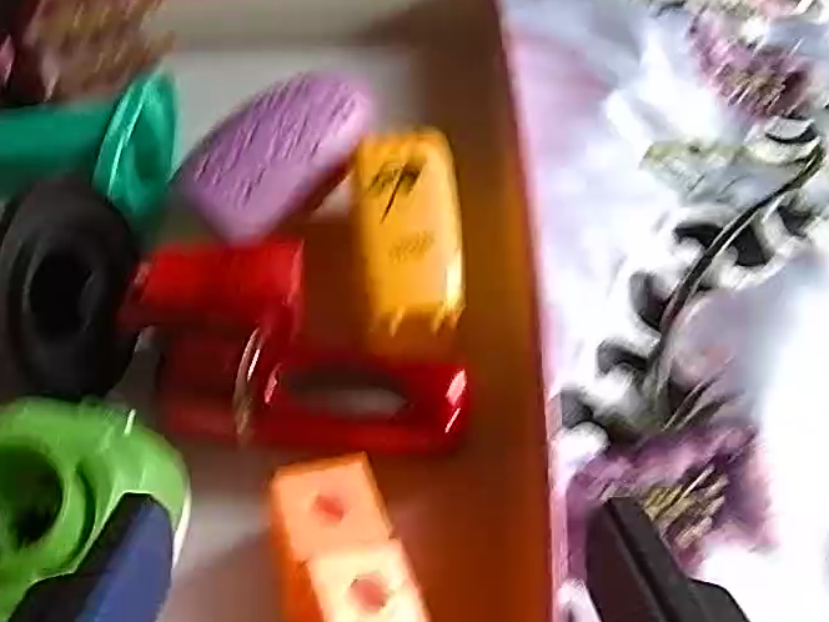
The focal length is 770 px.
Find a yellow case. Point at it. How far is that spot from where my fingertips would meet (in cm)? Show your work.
Where the fingertips would meet: at (383, 515), depth ≈ 12.9 cm
Yellow case: at (406, 187), depth ≈ 19.6 cm
Forward = object depth - fingertip depth = 19.6 - 12.9 = 6.7 cm
Right of the fingertips ≈ 0.6 cm
Down from the fingertips ≈ -6.6 cm
Distance = √(forward² + right² + down²) = √(6.7² + 0.6² + (-6.6)²) = 9.4 cm
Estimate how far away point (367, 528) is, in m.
0.15
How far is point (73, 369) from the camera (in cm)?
17.5
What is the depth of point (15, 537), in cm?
14.0
